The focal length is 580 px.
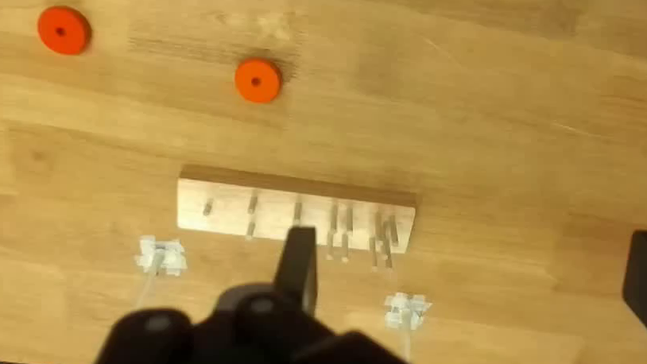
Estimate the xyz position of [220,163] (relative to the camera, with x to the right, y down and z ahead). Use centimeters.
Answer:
(-9.1, -1.7, 52.5)

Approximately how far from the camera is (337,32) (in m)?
0.464

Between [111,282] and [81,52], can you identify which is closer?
[81,52]

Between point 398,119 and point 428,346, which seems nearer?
point 398,119

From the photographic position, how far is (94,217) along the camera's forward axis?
0.556m

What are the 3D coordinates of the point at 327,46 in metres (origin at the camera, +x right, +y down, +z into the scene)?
(0.003, -0.109, 0.470)

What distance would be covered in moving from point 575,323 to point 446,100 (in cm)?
30.6

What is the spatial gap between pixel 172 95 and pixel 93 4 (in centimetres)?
8.9

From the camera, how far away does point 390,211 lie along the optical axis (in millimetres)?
534

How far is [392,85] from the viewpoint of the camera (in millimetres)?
485

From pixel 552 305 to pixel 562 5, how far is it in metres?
0.317

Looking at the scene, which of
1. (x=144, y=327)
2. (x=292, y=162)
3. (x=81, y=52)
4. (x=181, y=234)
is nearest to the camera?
(x=144, y=327)

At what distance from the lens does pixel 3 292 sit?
0.603 meters

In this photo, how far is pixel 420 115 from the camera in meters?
0.498

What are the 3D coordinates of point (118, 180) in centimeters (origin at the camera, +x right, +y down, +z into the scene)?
(-18.2, -0.2, 53.5)

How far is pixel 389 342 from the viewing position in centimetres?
63.5

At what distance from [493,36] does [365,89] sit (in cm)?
11.3

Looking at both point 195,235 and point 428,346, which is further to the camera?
point 428,346

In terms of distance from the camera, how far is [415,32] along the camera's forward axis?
0.462 m

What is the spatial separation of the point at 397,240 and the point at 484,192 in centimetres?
9.2

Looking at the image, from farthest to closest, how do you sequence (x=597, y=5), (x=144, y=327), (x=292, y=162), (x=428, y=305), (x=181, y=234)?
(x=428, y=305) → (x=181, y=234) → (x=292, y=162) → (x=597, y=5) → (x=144, y=327)

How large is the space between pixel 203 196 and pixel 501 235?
0.285 meters

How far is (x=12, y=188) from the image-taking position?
21.33 inches
